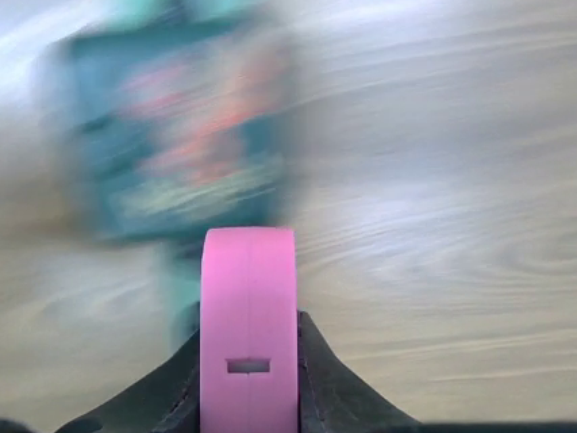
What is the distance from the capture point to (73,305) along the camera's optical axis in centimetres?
24.7

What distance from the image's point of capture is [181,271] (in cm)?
21.4

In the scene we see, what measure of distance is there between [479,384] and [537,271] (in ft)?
0.214

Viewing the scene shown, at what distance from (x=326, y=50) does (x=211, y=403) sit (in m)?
0.166

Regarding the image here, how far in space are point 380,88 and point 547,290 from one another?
126mm

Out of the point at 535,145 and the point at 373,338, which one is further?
the point at 373,338

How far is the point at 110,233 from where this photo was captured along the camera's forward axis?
146mm

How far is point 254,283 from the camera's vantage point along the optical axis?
0.097m

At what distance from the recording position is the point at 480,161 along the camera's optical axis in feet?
0.771

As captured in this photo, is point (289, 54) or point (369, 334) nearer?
point (289, 54)

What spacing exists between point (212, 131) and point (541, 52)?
6.13 inches

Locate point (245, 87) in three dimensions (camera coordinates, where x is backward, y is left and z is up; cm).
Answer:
(-13.5, 1.1, 3.2)

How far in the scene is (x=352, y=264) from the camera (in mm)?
247

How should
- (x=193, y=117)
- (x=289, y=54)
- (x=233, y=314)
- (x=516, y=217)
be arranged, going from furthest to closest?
(x=516, y=217)
(x=289, y=54)
(x=193, y=117)
(x=233, y=314)

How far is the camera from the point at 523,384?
269 millimetres

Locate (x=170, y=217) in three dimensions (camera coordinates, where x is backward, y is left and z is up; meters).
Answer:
(-0.144, 0.032, 0.000)

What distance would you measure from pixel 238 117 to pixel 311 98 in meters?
0.094

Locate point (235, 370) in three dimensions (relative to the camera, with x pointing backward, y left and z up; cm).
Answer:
(-9.2, 0.9, -2.7)

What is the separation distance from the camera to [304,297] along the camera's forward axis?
0.822 ft

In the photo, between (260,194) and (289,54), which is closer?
(260,194)

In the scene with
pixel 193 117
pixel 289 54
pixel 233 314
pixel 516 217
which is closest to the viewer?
pixel 233 314

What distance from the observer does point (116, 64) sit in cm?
13.2

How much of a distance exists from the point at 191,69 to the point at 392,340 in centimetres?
17.5
